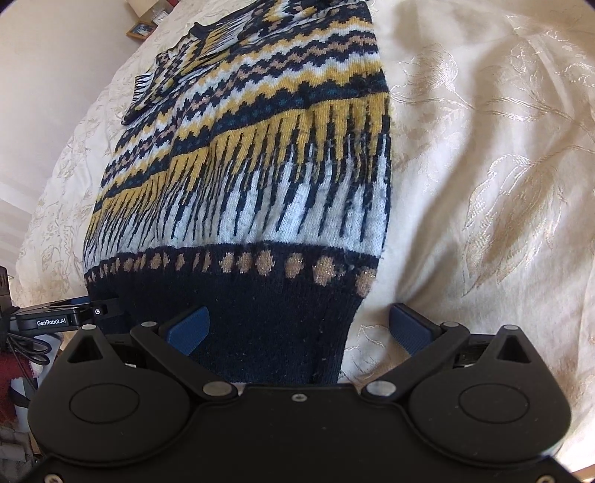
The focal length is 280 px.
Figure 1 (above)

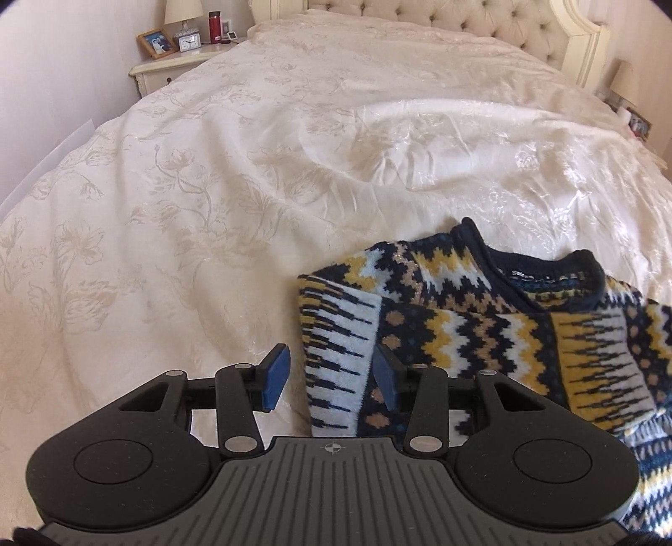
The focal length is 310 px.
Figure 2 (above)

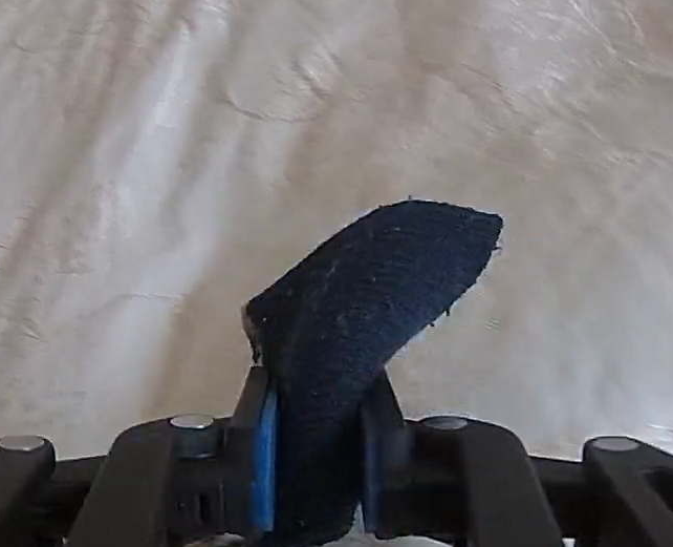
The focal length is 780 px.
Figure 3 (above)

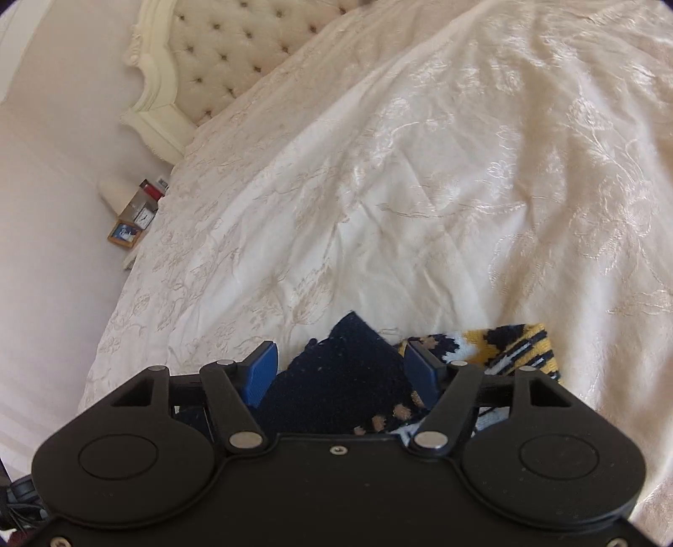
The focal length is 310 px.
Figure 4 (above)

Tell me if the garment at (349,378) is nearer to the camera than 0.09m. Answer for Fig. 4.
no
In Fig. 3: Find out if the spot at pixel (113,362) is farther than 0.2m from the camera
yes
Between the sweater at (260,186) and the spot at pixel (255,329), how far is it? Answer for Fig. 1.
about 0.081m
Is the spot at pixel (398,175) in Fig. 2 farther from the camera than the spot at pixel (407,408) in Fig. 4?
yes
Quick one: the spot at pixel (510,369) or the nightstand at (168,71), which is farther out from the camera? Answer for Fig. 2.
the nightstand at (168,71)
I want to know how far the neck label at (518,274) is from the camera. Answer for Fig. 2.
about 0.265m
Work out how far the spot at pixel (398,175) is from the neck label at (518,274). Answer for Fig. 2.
about 0.166m
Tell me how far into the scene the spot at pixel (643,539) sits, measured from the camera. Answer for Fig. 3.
about 0.071m
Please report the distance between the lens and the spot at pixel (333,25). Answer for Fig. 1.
about 0.182m
